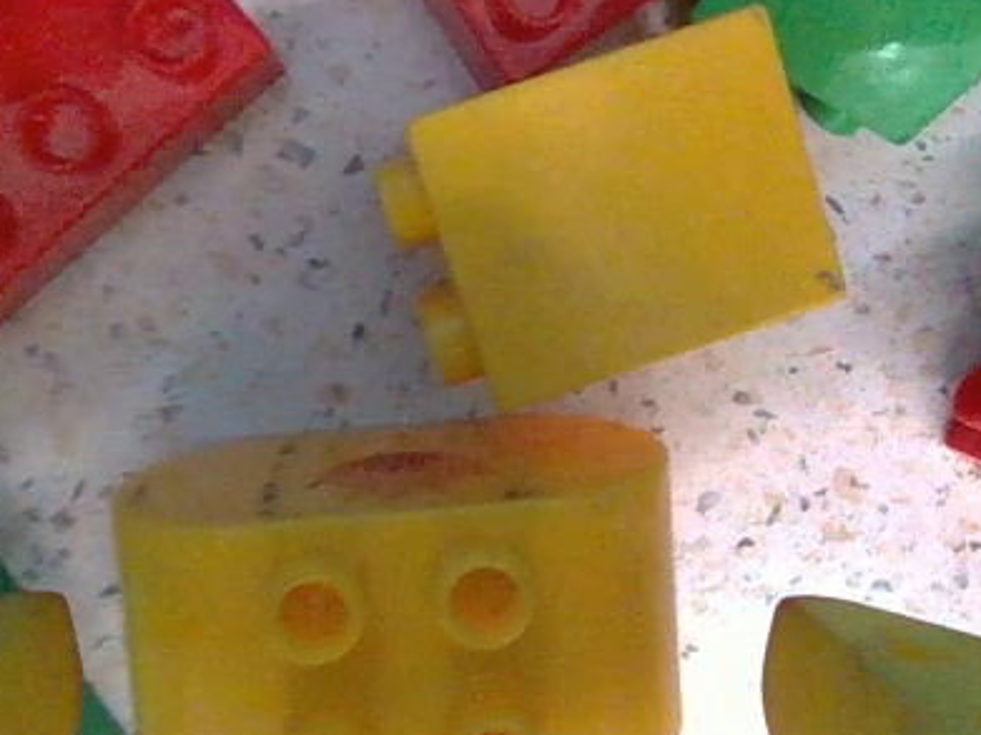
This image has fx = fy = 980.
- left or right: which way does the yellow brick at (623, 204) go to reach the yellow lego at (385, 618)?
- Left
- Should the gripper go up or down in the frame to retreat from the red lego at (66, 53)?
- Down
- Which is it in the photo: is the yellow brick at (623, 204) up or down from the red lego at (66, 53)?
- Down
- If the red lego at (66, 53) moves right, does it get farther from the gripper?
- No
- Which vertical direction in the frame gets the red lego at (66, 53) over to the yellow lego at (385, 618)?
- Down
